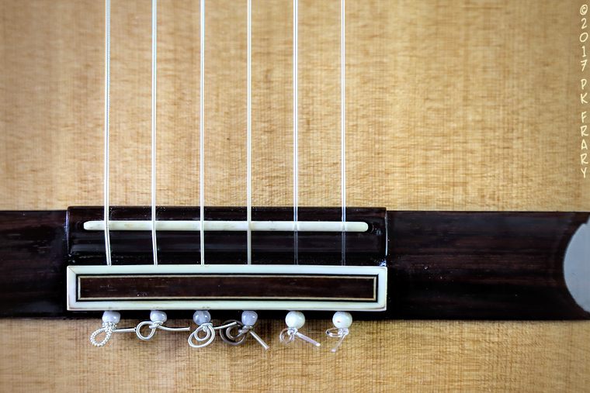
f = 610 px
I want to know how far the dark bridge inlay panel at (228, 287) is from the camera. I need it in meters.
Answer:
approx. 0.155 m
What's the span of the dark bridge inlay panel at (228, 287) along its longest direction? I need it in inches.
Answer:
approx. 3.0 in
